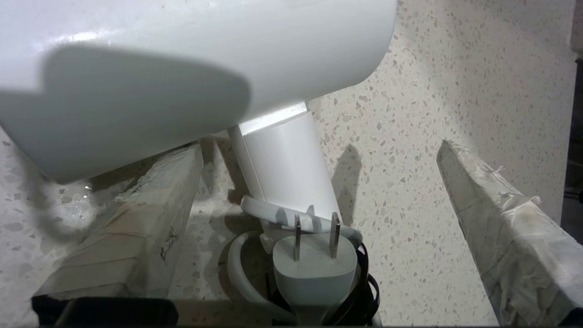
If you measured straight from the point at 498,156 to the point at 214,313 with a ruler, what would you get? Report lengths in centimeters. Just the number.
24.1

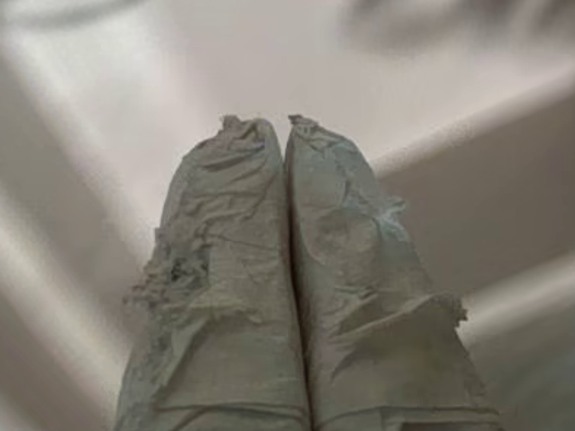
If you measured straight from the point at 261,25 to the point at 193,40 with a ruler, what would you get? Report lengths in centimeters. Just the number.
3.3

